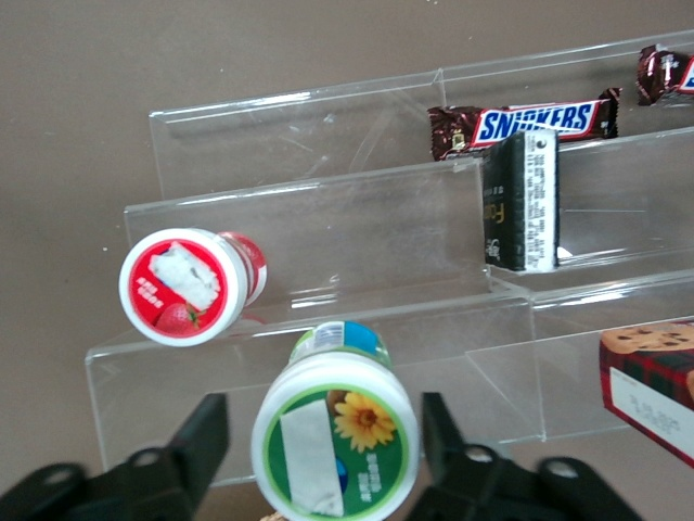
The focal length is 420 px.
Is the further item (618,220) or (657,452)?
(657,452)

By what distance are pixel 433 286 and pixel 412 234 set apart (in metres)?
0.04

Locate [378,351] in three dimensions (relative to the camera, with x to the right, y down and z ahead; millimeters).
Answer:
(12, 41, 189)

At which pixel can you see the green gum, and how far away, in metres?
(336, 441), 0.129 metres

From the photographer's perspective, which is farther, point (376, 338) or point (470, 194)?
point (470, 194)

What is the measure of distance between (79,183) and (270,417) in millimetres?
327

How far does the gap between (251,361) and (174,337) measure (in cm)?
4.9

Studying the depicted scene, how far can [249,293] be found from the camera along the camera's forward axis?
22.1cm

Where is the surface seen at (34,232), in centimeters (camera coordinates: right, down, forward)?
(-27.4, -2.4, 35.7)

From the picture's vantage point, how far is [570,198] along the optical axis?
1.113 feet

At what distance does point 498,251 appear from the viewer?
24.0 cm

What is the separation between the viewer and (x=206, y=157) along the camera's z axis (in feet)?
1.16

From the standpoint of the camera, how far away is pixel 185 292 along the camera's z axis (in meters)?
0.19

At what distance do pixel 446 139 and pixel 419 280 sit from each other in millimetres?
115

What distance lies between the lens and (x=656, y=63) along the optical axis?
1.033 feet

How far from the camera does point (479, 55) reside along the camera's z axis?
13.88 inches

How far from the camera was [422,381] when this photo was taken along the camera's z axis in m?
0.22
